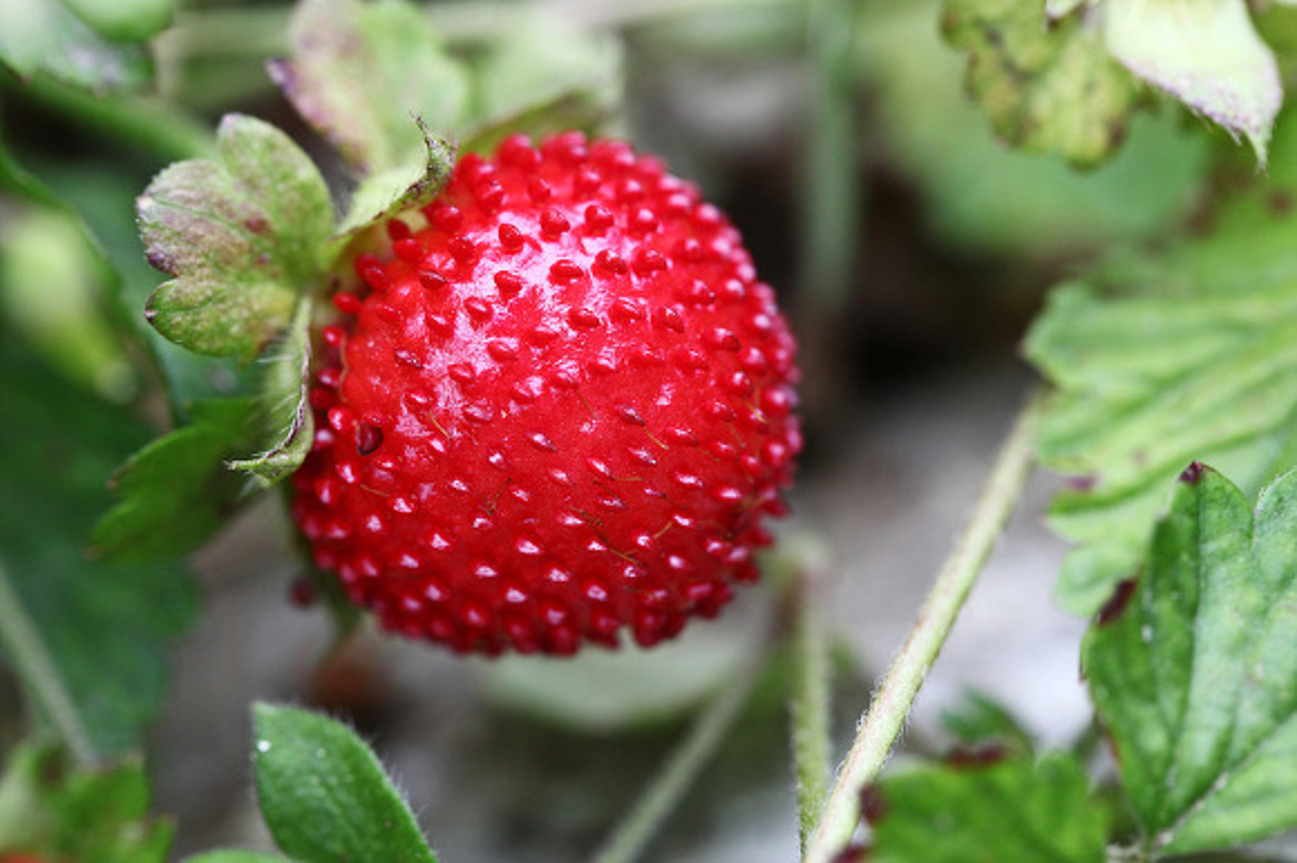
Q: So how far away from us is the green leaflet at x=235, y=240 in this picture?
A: about 0.052 meters
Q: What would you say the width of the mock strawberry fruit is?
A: about 0.012 meters
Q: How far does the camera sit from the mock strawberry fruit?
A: about 0.050 meters
